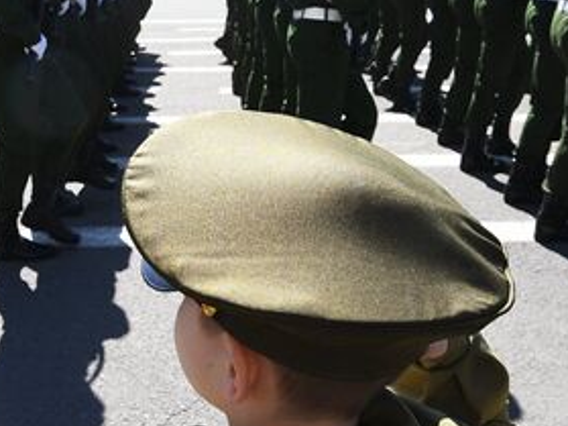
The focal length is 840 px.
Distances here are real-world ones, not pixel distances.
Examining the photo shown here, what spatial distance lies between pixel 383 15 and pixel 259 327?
9.44 m

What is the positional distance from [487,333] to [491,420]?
2.31 m

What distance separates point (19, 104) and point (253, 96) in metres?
3.53

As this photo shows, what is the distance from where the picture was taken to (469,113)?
6.68m

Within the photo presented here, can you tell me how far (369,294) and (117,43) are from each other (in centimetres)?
769

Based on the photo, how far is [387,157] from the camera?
1.15 metres

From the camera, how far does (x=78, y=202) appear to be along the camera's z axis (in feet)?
19.3

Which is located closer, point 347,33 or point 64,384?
point 64,384

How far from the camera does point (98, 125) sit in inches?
266

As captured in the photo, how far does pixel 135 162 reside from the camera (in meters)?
1.03

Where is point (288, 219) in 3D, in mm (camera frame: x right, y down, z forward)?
(3, 6, 909)

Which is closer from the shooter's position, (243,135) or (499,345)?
(243,135)

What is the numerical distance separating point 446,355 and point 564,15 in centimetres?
384

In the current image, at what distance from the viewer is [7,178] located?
471cm

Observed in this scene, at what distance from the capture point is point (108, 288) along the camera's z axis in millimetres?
4498

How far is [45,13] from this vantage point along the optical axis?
5.12m

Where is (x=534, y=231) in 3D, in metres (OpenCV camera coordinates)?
(1.54, 0.11, 5.33)

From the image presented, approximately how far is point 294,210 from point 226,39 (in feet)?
37.6

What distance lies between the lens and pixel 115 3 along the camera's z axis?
853cm

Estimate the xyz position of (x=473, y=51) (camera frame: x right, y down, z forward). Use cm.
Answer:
(164, -141, 738)

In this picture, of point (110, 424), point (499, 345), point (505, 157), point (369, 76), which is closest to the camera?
point (110, 424)

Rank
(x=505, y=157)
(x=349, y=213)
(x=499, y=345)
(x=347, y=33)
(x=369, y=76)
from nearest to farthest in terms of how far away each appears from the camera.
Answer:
(x=349, y=213) < (x=499, y=345) < (x=347, y=33) < (x=505, y=157) < (x=369, y=76)

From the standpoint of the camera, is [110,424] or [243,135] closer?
[243,135]
